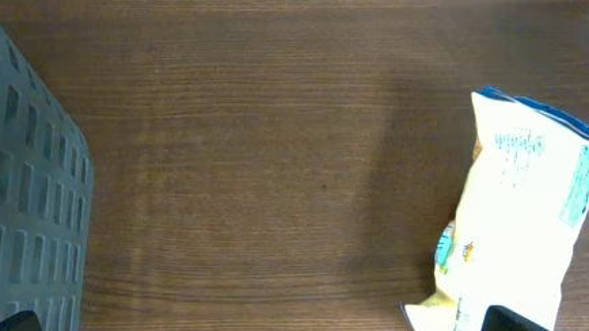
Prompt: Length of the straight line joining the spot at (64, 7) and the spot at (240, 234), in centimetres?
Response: Best guess: 29.0 centimetres.

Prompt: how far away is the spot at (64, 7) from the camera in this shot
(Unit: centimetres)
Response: Around 42.8 centimetres.

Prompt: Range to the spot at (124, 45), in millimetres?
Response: Around 418 millimetres.

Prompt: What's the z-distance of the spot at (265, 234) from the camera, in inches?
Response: The depth is 14.7 inches.

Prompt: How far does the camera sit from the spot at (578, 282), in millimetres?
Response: It's 368 millimetres away.

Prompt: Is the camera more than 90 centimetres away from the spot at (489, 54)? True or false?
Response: false

